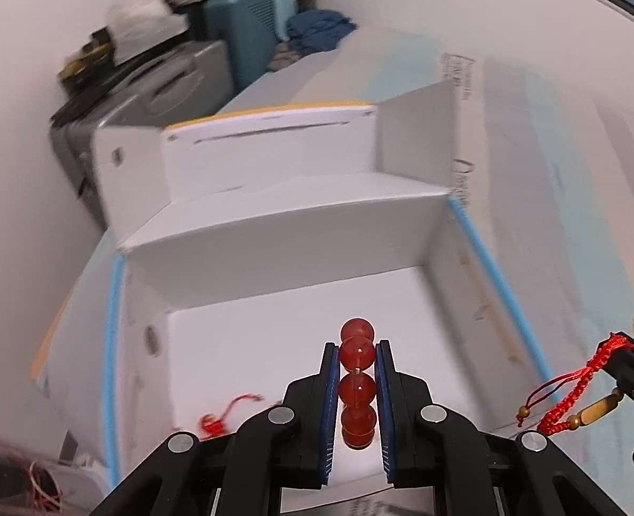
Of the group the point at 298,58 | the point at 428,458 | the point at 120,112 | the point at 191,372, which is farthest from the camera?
the point at 298,58

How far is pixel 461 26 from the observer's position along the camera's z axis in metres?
0.841

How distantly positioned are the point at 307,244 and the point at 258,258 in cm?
5.1

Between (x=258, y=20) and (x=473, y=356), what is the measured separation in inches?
38.12

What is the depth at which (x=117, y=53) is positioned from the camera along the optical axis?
504mm

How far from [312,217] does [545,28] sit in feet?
3.779

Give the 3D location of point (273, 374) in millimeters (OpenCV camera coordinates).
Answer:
(-47, 119, 320)

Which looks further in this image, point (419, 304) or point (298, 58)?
point (298, 58)

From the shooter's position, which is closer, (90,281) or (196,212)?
(196,212)

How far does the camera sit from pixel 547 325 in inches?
13.26

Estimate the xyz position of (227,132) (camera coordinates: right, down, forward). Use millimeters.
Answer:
(-139, -191, 460)

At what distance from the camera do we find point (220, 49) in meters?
0.686

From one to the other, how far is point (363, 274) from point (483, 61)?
929 mm

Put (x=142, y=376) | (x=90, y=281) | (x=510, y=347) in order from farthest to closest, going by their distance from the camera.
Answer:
1. (x=90, y=281)
2. (x=142, y=376)
3. (x=510, y=347)

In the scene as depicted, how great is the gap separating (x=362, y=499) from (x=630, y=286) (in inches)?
21.21

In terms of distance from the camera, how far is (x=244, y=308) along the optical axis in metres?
0.368

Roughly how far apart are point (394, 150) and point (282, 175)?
0.174 metres

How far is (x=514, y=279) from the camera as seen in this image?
38.3cm

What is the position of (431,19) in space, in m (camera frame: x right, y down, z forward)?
(0.366, -0.844, 0.864)

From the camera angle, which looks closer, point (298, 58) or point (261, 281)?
point (261, 281)

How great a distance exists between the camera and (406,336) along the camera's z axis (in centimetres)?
34.1

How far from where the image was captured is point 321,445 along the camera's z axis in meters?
0.067

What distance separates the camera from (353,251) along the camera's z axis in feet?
1.152
